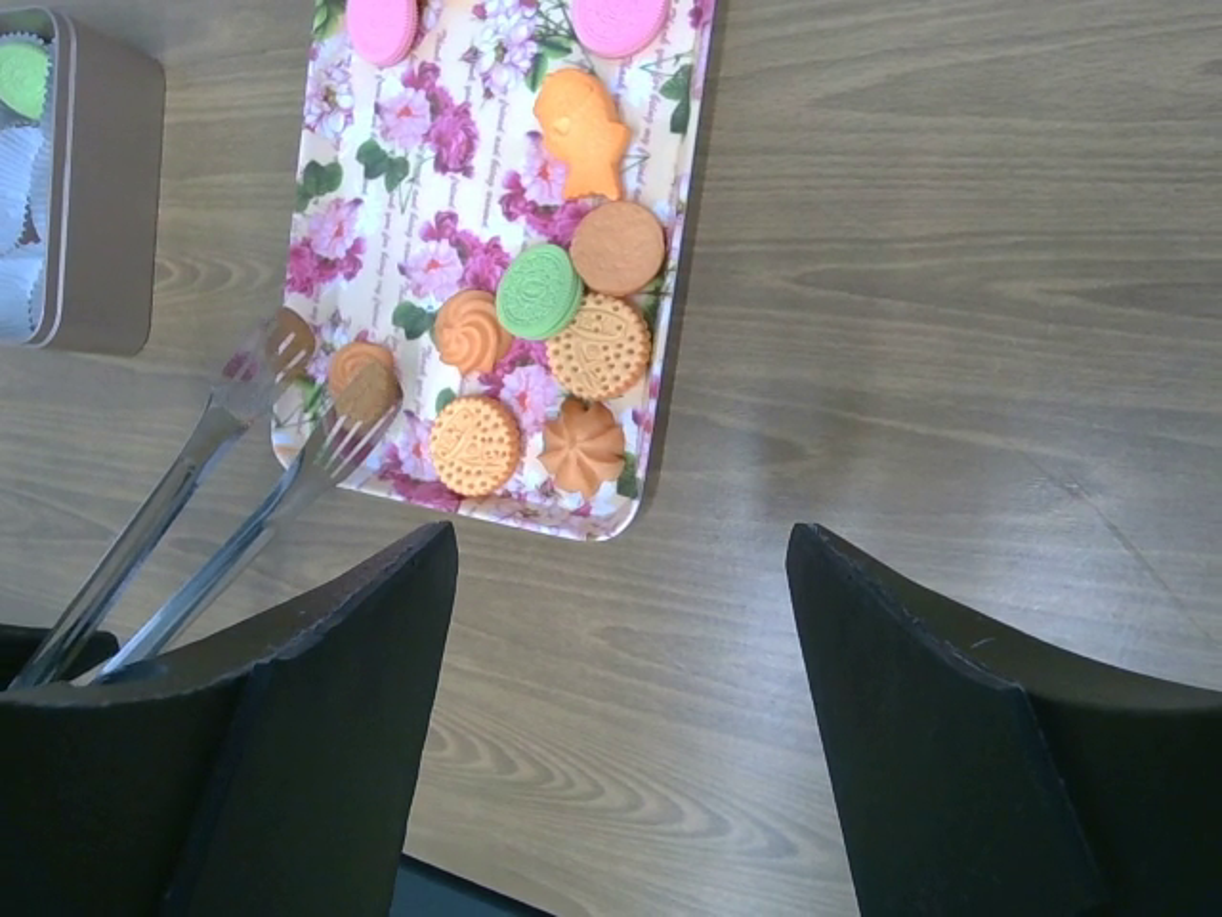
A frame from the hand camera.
To tow the flower-printed rectangular tray seen at <409, 172> further from the centre of the photo, which side of it should the rope be tied to, left or right? Answer: left
Would tapping the flower-printed rectangular tray seen at <409, 172> from the left move it closer to the middle of the image? Answer: yes
